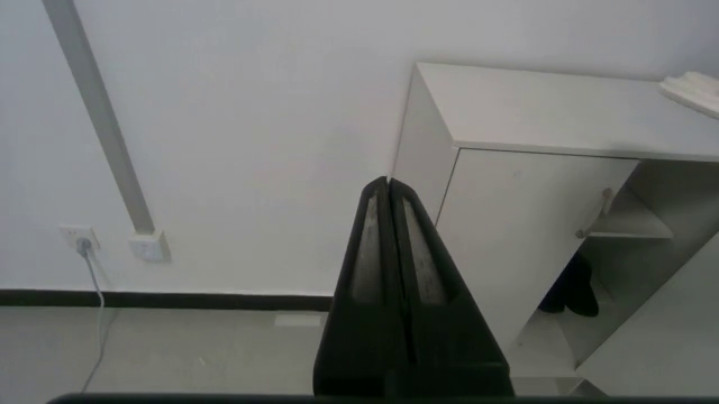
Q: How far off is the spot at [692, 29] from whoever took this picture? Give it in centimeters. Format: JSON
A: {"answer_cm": 63.7}
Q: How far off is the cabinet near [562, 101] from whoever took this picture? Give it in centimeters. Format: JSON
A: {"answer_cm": 54.4}
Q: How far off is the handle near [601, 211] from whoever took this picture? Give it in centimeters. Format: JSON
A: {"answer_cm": 51.0}
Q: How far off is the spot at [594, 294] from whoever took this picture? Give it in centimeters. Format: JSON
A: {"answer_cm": 84.9}
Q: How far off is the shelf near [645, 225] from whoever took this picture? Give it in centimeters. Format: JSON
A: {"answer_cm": 70.7}
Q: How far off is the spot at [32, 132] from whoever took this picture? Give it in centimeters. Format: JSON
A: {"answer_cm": 70.2}
